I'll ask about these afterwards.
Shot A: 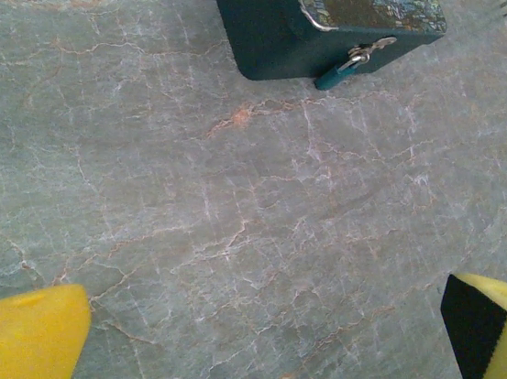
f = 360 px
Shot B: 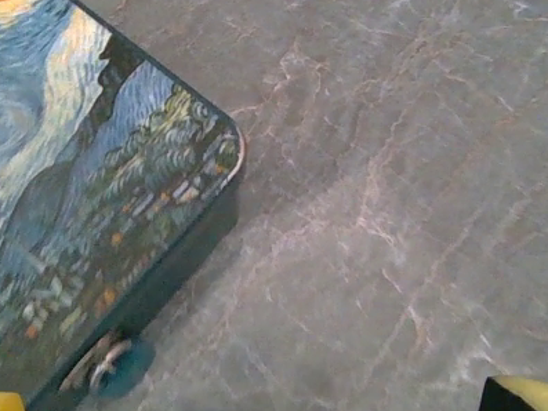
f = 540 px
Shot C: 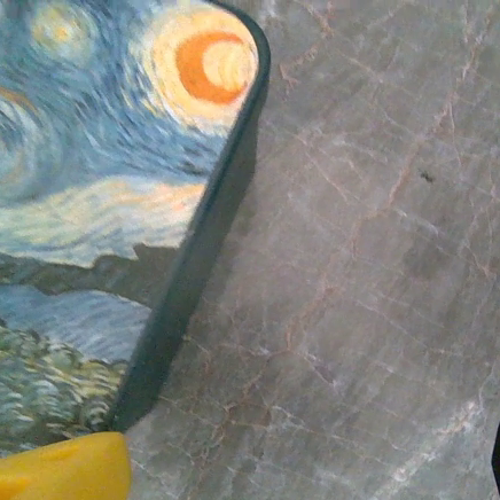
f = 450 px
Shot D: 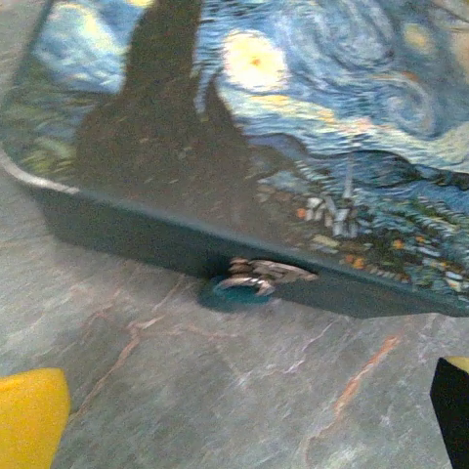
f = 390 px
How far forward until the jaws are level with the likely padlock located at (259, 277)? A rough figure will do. 2 in
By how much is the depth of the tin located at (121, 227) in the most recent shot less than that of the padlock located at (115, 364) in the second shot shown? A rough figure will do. 3 in
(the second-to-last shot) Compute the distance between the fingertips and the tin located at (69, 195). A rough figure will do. 3 in
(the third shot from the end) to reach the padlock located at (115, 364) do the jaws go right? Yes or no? no
